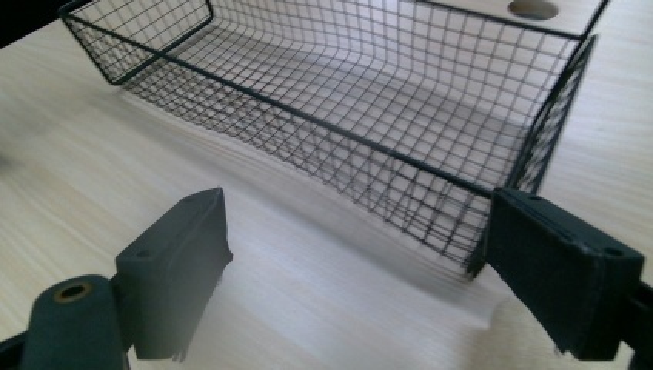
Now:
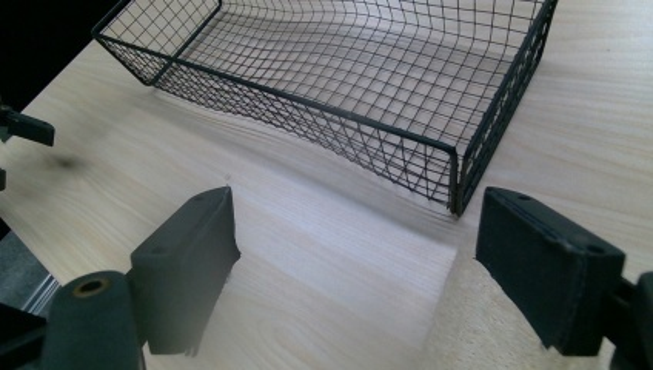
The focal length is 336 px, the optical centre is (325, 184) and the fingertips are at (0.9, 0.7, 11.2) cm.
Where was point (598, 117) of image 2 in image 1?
[601, 191]
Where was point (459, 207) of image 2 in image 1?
[476, 266]
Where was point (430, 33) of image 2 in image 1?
[436, 85]
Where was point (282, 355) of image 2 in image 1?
out of view
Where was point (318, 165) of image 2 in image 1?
[313, 202]
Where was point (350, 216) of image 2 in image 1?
[351, 264]
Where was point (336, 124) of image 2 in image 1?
[344, 150]
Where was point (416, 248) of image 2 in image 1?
[427, 310]
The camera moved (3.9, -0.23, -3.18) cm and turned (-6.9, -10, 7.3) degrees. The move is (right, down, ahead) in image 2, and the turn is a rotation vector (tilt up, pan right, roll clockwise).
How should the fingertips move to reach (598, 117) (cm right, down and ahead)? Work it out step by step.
Same point in image 1: (601, 191)
Lens distortion: small
Corrected for the turn = (601, 191) rotated by (6.9, 10, -7.3) degrees = (717, 101)
Parallax in x = 717 - 598 = 119 px
Pixels from centre = 717 - 325 = 392 px
Depth = (focal length * move right - pixels from centre * move ahead) / parallax = (336 * 3.9 - 392 * (-3.18)) / 119 = (1310.4 - (-1246.56)) / 119 = 2556.96 / 119 = 21.5 cm
Right of the camera = (x - centre x) * depth / focal length = (598 - 325) * 21.5 / 336 = 17.5 cm
Down from the camera = (y - centre y) * depth / focal length = (117 - 184) * 21.5 / 336 = -4.3 cm
Offset = (right, down, depth) - fingertips = (17.5, -4.3, 21.5) - (0.9, 0.7, 11.2) = (16.6, -5.0, 10.3) cm
Between the fingers? no
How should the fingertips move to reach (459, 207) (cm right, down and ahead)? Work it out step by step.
Same point in image 1: (476, 266)
Lens distortion: small
Corrected for the turn = (476, 266) rotated by (6.9, 10, -7.3) degrees = (557, 205)
Parallax in x = 557 - 459 = 98 px
Pixels from centre = 557 - 325 = 232 px
Depth = (focal length * move right - pixels from centre * move ahead) / parallax = (336 * 3.9 - 232 * (-3.18)) / 98 = (1310.4 - (-737.76)) / 98 = 2048.16 / 98 = 20.9 cm
Right of the camera = (x - centre x) * depth / focal length = (459 - 325) * 20.9 / 336 = 8.3 cm
Down from the camera = (y - centre y) * depth / focal length = (207 - 184) * 20.9 / 336 = 1.4 cm
Offset = (right, down, depth) - fingertips = (8.3, 1.4, 20.9) - (0.9, 0.7, 11.2) = (7.4, 0.7, 9.7) cm
Between the fingers? no
